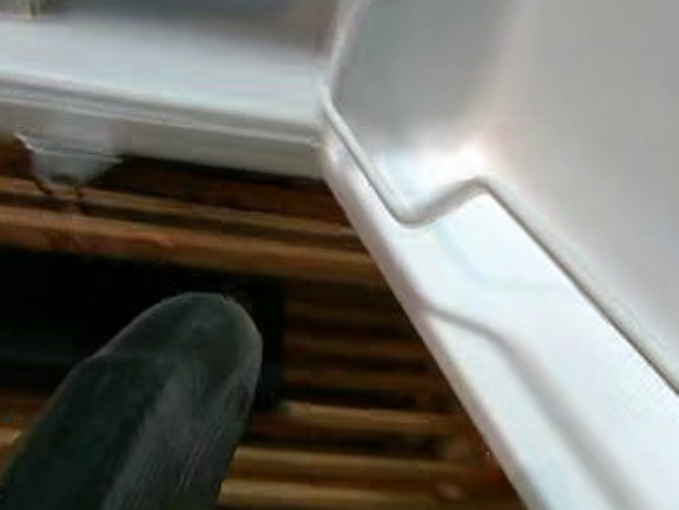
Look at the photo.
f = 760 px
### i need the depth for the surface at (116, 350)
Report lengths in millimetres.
79 millimetres

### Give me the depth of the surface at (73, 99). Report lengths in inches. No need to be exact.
16 inches

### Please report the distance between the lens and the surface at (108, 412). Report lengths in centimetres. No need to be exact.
7 centimetres

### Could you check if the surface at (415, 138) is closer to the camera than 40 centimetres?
yes

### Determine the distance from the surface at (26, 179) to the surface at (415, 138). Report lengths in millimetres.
226 millimetres

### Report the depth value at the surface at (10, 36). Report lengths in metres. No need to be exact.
0.45 metres

